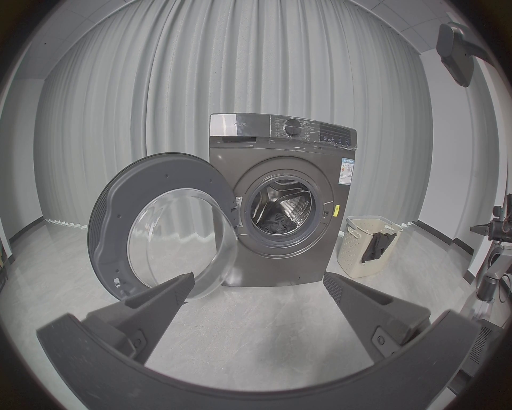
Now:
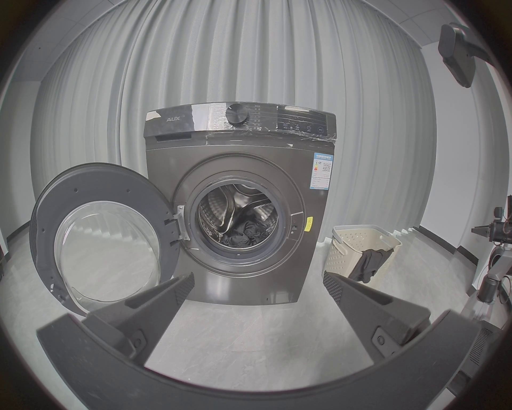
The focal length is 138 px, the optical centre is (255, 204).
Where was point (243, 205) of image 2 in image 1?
[274, 199]
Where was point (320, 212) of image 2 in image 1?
[344, 202]
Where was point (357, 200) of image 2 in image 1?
[362, 195]
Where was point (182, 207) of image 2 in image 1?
[240, 198]
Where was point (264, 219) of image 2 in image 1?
[290, 211]
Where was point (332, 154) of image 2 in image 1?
[353, 159]
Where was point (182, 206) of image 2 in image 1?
[240, 197]
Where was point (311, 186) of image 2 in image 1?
[339, 182]
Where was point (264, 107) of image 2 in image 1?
[311, 123]
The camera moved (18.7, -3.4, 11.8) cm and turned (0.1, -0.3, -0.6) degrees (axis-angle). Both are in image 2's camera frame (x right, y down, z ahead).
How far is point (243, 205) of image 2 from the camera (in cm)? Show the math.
Match in image 1: (274, 199)
Lens distortion: small
With the camera's turn undone = (274, 199) rotated by (-0.1, 0.3, 0.6) degrees = (275, 199)
Parallax in x = 275 - 243 = 32 px
Pixels from centre = 275 - 255 = 20 px
Depth = (focal length * move right - pixels from centre * move ahead) / parallax = (138 * 18.7 - 20 * 11.8) / 32 = (2580.6 - 236) / 32 = 2344.6 / 32 = 73.3 cm
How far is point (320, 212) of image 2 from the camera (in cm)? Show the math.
Match in image 1: (344, 202)
Lens distortion: too large to triangulate
Depth ~ 44.2 cm
